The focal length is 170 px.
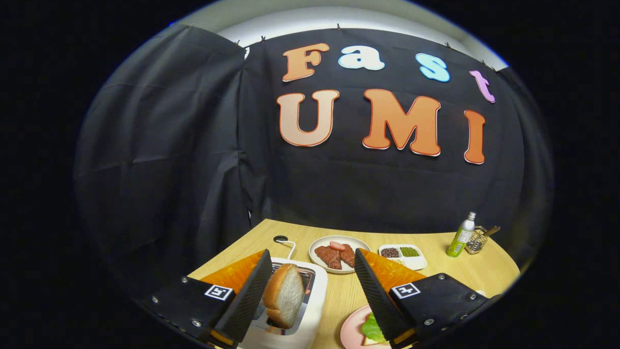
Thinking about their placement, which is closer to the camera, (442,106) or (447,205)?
(442,106)

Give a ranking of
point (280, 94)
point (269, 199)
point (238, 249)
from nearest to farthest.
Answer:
point (238, 249), point (280, 94), point (269, 199)

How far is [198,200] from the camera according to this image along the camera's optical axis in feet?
2.303

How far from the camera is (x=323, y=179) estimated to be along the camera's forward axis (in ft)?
2.683

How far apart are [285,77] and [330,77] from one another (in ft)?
0.888

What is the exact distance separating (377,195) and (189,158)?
36.35 inches

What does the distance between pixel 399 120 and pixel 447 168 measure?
346 millimetres

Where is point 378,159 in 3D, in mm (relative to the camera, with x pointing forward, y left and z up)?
(701, -307, 82)

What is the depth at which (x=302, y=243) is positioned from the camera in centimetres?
55.9

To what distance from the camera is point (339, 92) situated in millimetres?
703

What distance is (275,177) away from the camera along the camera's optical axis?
3.068 feet

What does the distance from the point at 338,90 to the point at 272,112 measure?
1.248ft

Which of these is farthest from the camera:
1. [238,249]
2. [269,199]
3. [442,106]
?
[269,199]

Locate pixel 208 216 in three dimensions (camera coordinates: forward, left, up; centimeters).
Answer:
(74.2, 54.1, -24.8)

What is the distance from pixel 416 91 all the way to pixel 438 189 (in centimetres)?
54.7

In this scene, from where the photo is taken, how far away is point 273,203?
101.0cm

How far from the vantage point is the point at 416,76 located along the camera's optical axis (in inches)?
21.39

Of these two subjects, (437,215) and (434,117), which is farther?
(437,215)

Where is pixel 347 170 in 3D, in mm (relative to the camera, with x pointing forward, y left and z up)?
(764, -175, 20)

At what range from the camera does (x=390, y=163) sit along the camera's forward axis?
0.685 meters

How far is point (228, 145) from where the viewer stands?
2.738 ft

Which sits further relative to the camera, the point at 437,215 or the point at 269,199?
the point at 269,199

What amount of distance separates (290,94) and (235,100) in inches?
13.41
